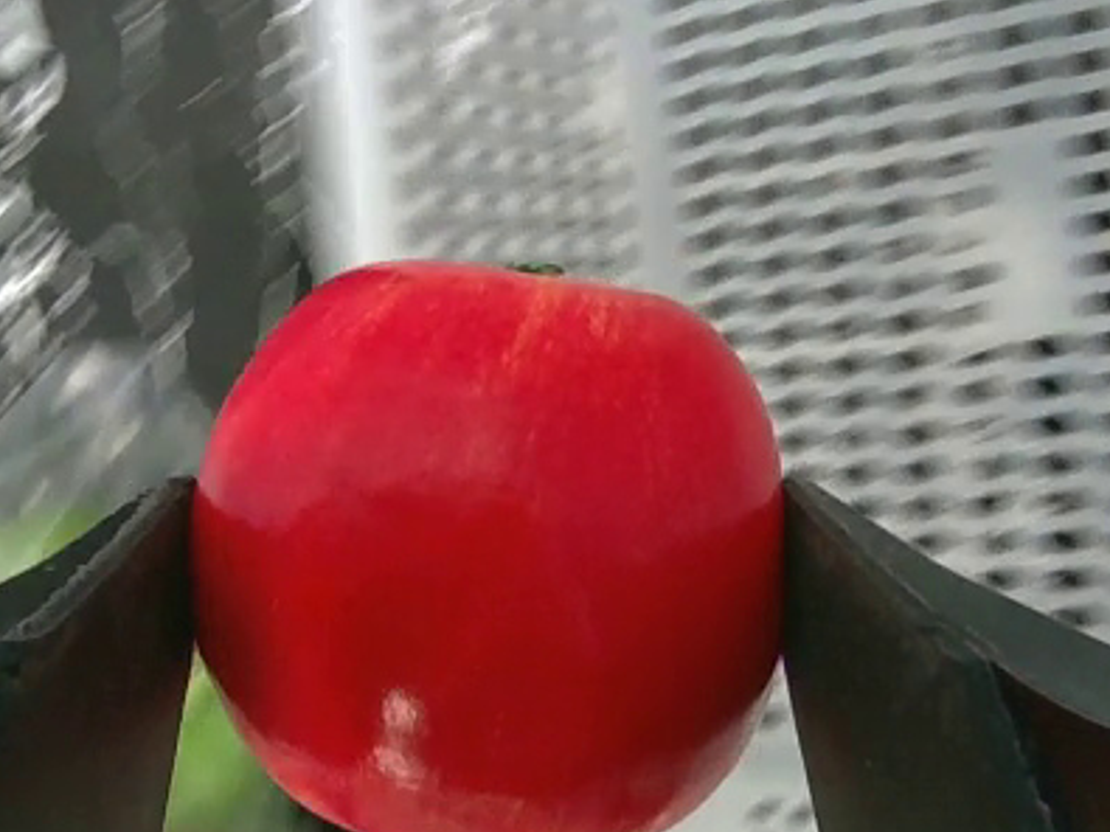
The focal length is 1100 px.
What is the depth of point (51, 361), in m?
0.424
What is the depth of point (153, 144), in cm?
39.5
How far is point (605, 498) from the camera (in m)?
0.111
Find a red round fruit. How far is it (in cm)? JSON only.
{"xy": [487, 518], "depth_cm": 10.9}
